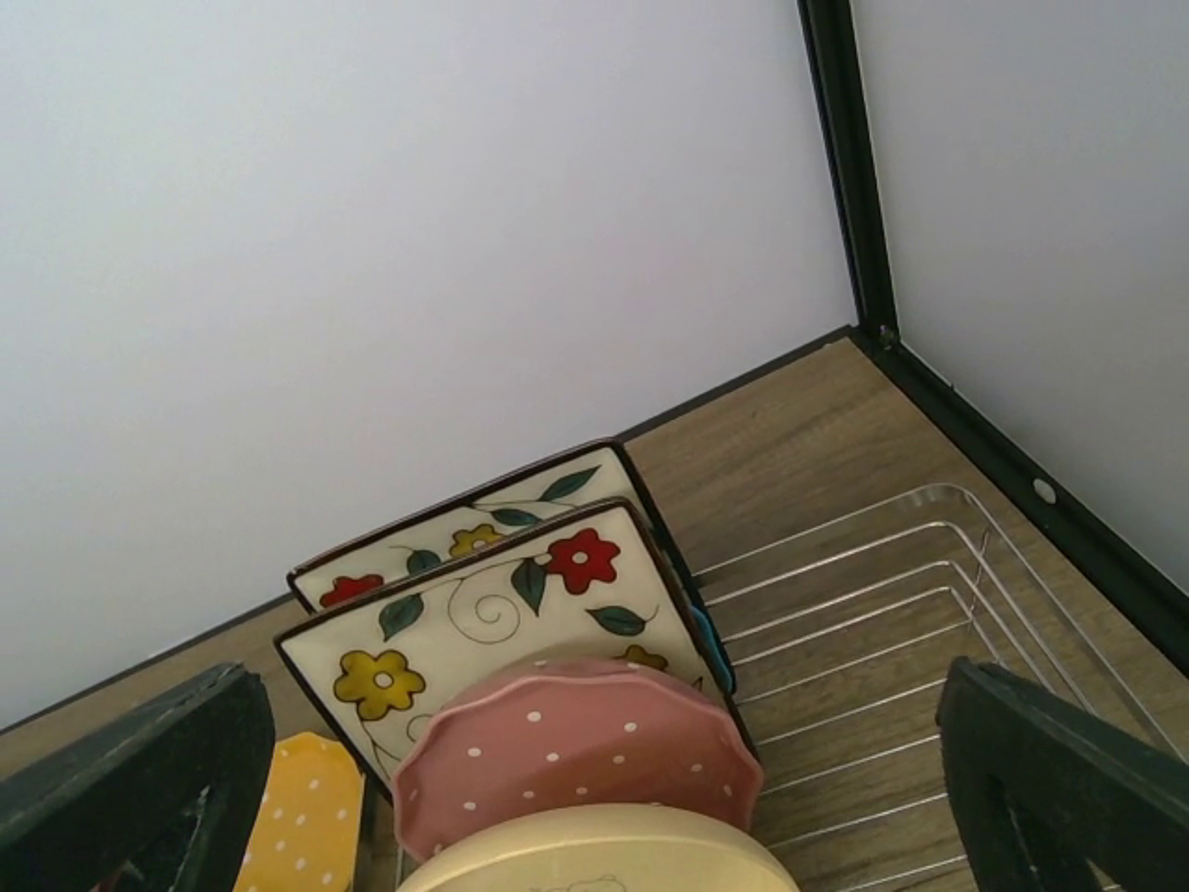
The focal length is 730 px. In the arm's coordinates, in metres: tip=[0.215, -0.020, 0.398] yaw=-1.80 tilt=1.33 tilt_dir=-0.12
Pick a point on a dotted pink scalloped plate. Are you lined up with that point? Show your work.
Dotted pink scalloped plate: pixel (554, 733)
Going straight down, the gripper lands: below the picture
Error right in the picture ≈ -0.124 m
Error up in the picture ≈ 0.139 m
Picture right, in the arm's axes = (cos(yaw), sin(yaw)) = (cos(-1.80), sin(-1.80)) = (-0.227, -0.974)
Picture up, in the arm's axes = (-sin(yaw), cos(yaw)) = (0.974, -0.227)
Move = error right × picture right + error up × picture up = -0.124 × (-0.227, -0.974) + 0.139 × (0.974, -0.227) = (0.164, 0.089) m
New position = tip + move = (0.215, -0.020) + (0.164, 0.089) = (0.379, 0.069) m
Length of the move = √(0.164² + 0.089²) = 0.187 m
Lined up (within 0.02 m)? 0.187 ≥ 0.02, so no
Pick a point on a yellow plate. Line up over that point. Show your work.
Yellow plate: pixel (587, 846)
Going straight down, the gripper lands: below the picture
Error right in the picture ≈ -0.083 m
Error up in the picture ≈ 0.061 m
Picture right, in the arm's axes = (cos(yaw), sin(yaw)) = (cos(-1.80), sin(-1.80)) = (-0.227, -0.974)
Picture up, in the arm's axes = (-sin(yaw), cos(yaw)) = (0.974, -0.227)
Move = error right × picture right + error up × picture up = -0.083 × (-0.227, -0.974) + 0.061 × (0.974, -0.227) = (0.078, 0.067) m
New position = tip + move = (0.215, -0.020) + (0.078, 0.067) = (0.293, 0.047) m
Length of the move = √(0.078² + 0.067²) = 0.103 m
Already lined up (within 0.02 m)? 0.103 ≥ 0.02, so no
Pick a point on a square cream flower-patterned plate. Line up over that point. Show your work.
Square cream flower-patterned plate: pixel (571, 586)
Going straight down, the gripper lands: below the picture
Error right in the picture ≈ -0.096 m
Error up in the picture ≈ 0.192 m
Picture right, in the arm's axes = (cos(yaw), sin(yaw)) = (cos(-1.80), sin(-1.80)) = (-0.227, -0.974)
Picture up, in the arm's axes = (-sin(yaw), cos(yaw)) = (0.974, -0.227)
Move = error right × picture right + error up × picture up = -0.096 × (-0.227, -0.974) + 0.192 × (0.974, -0.227) = (0.209, 0.050) m
New position = tip + move = (0.215, -0.020) + (0.209, 0.050) = (0.424, 0.030) m
Length of the move = √(0.209² + 0.050²) = 0.215 m
Already lined up (within 0.02 m)? 0.215 ≥ 0.02, so no
